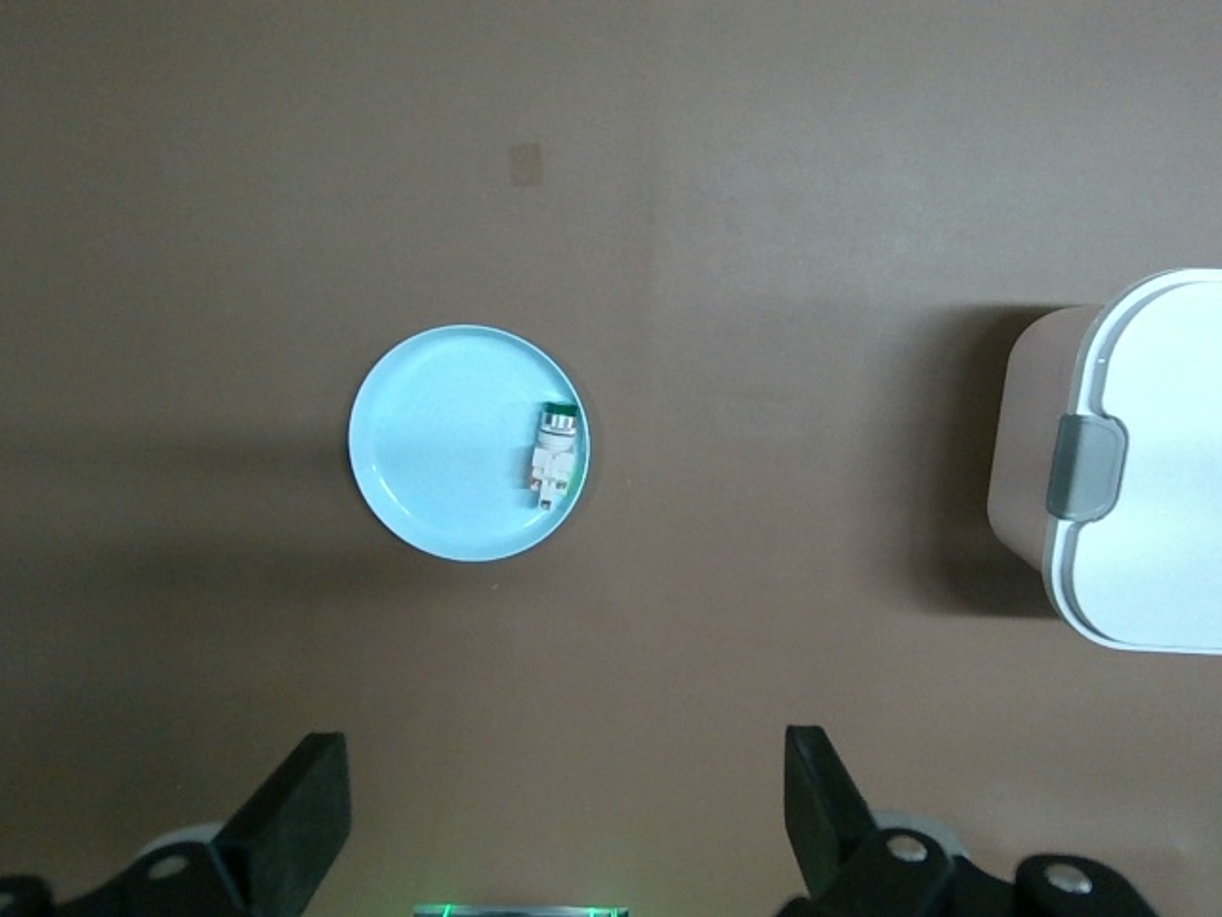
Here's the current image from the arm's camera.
Question: Width across the light blue plate located at (x=430, y=488), please. I need it in cm. Leave out the unit.
Answer: 18.8

Question: Need depth of the light blue plate located at (x=430, y=488) from the camera. I need it in cm. Leave out the unit.
Answer: 59.0

Question: Tell me the distance from the viewpoint to the small white-and-green component located at (x=554, y=457). I need it in cm. Leave out the unit.
Answer: 55.4

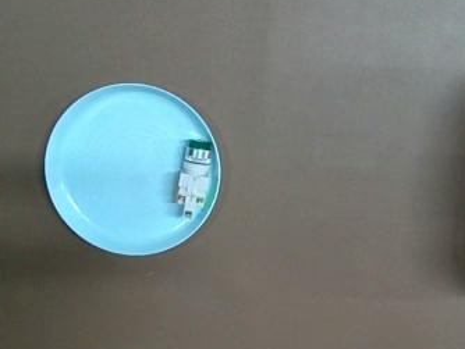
Question: Width across the plate located at (x=110, y=181), please. I need it in cm. Leave out the unit.
Answer: 18.6

Question: Need depth of the plate located at (x=110, y=181) from the camera. I need it in cm. Leave out the unit.
Answer: 58.6

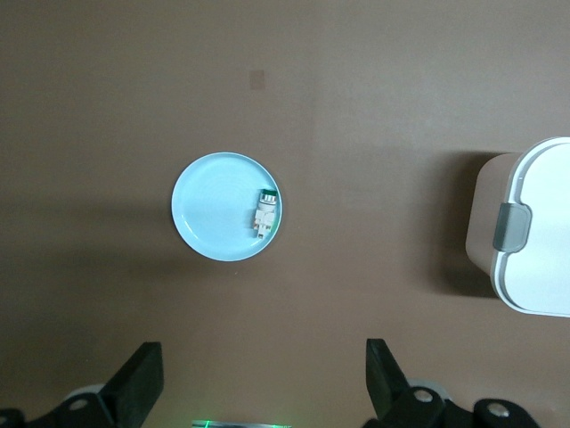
Question: Need depth of the white box located at (x=536, y=267) from the camera. I need it in cm. Leave out the unit.
Answer: 45.3

